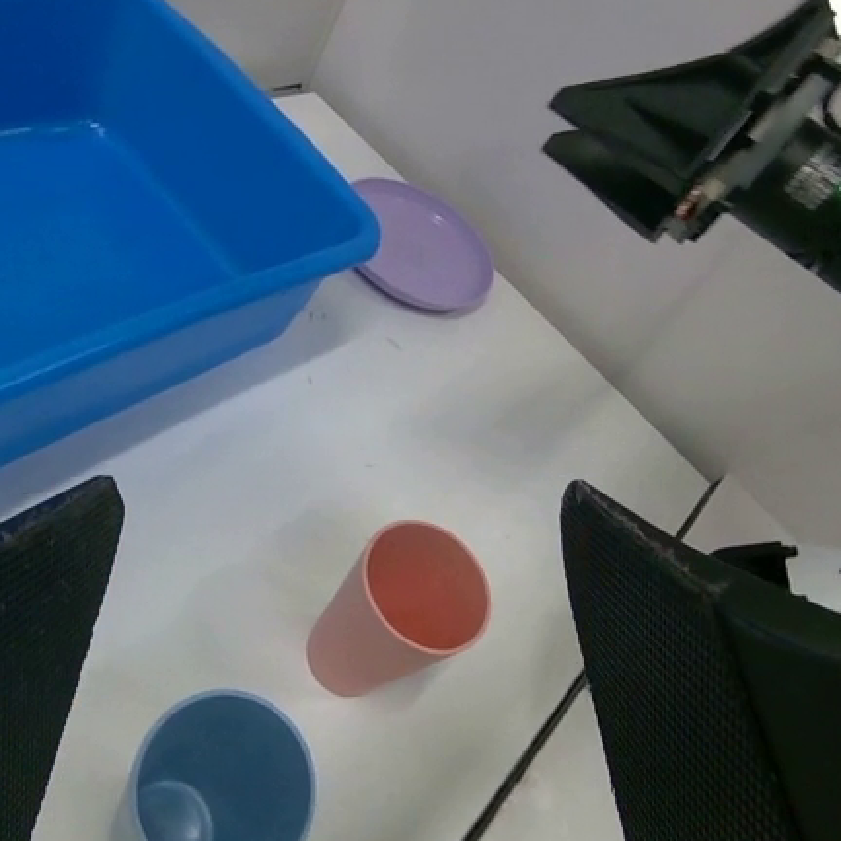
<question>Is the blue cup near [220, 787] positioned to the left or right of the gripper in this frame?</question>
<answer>left</answer>
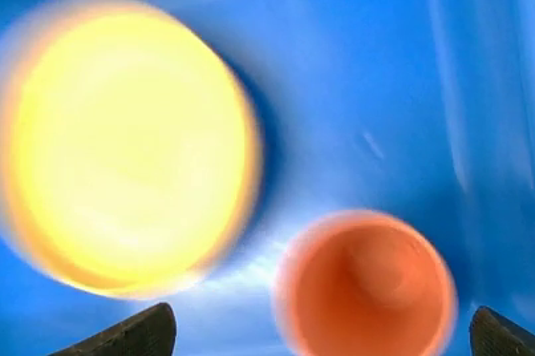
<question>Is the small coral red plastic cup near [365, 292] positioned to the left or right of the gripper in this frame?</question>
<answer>right</answer>
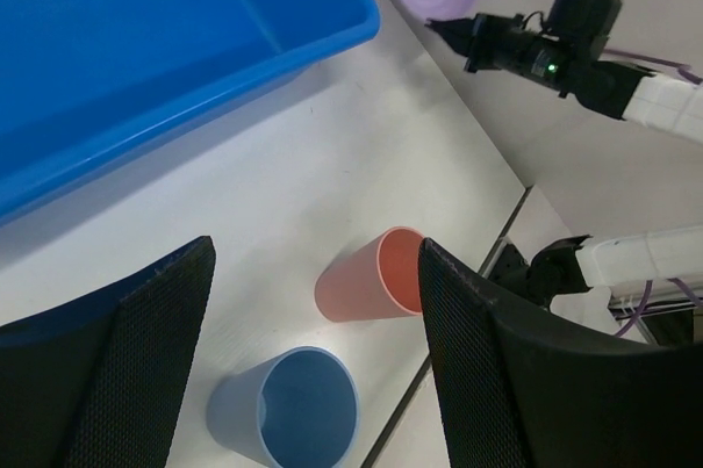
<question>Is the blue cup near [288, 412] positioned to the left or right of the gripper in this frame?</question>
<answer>left</answer>
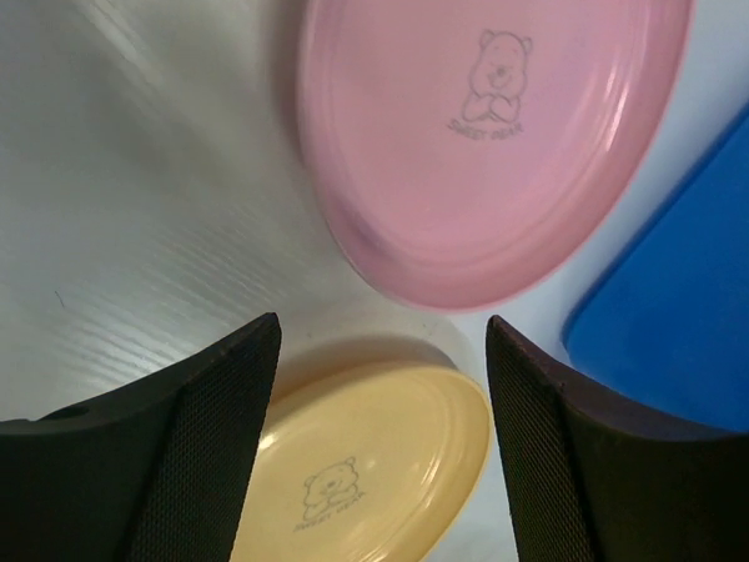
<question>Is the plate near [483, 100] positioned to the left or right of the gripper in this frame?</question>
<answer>right</answer>
